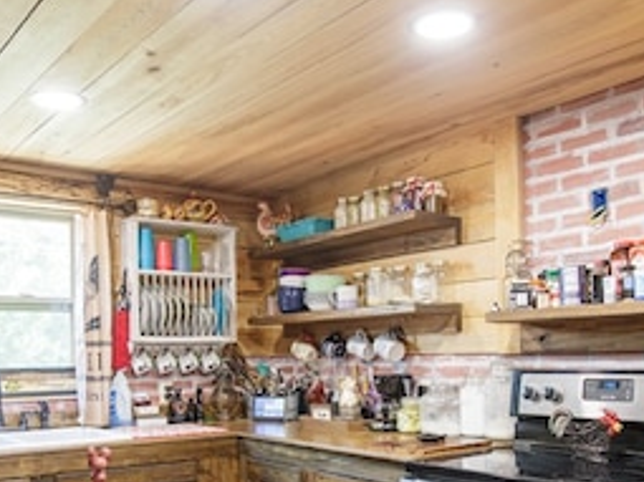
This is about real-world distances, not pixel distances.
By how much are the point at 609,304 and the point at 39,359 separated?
2.57 meters

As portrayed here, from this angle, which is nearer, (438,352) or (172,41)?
(172,41)

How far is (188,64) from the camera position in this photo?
2.46m

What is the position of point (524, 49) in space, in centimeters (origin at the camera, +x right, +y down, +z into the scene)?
(61, -57, 248)

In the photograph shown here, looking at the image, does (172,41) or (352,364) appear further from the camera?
(352,364)

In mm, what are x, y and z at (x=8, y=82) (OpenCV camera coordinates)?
(-1035, -513, 2554)

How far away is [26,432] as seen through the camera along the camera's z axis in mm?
3330

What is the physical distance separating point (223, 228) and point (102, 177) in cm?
68

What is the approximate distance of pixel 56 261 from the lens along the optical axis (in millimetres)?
3714

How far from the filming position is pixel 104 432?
3337 millimetres

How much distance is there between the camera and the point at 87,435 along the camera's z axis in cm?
325

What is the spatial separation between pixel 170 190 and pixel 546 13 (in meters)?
2.36

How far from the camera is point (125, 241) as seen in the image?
3.77 m

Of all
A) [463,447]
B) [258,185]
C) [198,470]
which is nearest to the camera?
[463,447]

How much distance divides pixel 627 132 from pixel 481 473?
4.29 feet

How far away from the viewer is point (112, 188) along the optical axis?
3827 mm

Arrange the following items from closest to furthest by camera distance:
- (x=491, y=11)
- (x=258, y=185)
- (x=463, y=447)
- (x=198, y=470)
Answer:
1. (x=491, y=11)
2. (x=463, y=447)
3. (x=198, y=470)
4. (x=258, y=185)

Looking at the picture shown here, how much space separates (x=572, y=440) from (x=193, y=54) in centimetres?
176

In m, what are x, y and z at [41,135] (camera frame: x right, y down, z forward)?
(-1.15, -0.42, 3.15)

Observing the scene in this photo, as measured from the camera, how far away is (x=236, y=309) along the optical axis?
4129mm

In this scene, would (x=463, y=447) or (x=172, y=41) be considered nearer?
(x=172, y=41)

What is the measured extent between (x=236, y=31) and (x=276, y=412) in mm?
2001

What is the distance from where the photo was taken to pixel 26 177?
3601 mm
